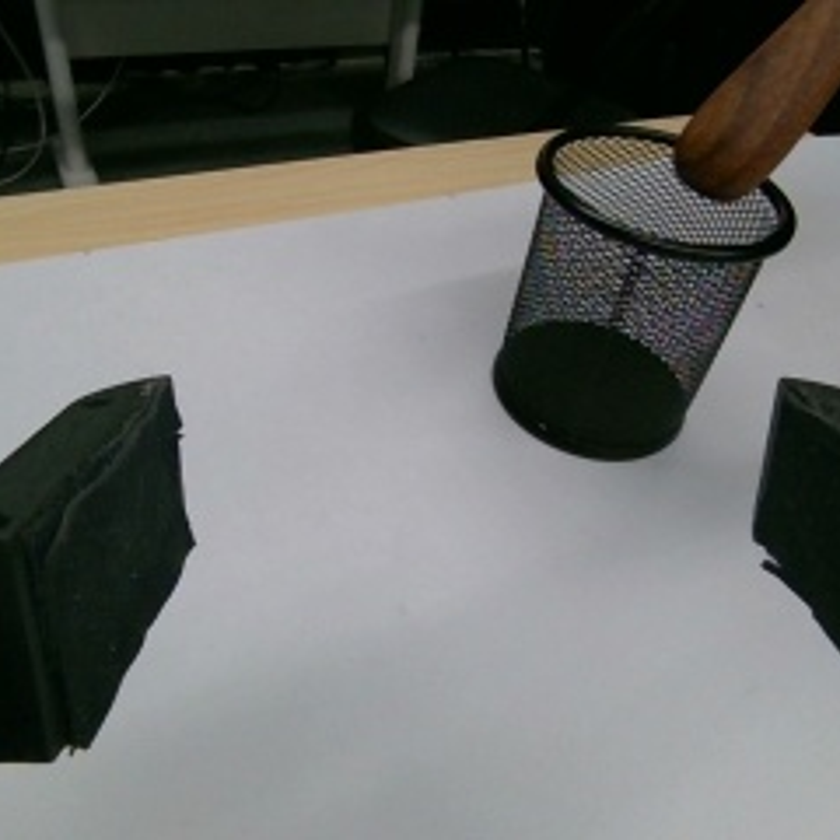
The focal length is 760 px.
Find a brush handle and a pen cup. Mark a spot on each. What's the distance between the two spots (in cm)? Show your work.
Brush handle: at (761, 110), depth ≈ 21.5 cm
Pen cup: at (649, 253), depth ≈ 23.5 cm
Gap across the image ≈ 4.5 cm
Depth gap = 23.5 - 21.5 = 2.0 cm
Distance = √(gap across the image² + depth gap²) = √(4.5² + 2.0²) = 4.9 cm
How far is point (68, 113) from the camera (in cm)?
148.4
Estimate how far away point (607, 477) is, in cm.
29.5
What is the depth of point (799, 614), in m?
0.260
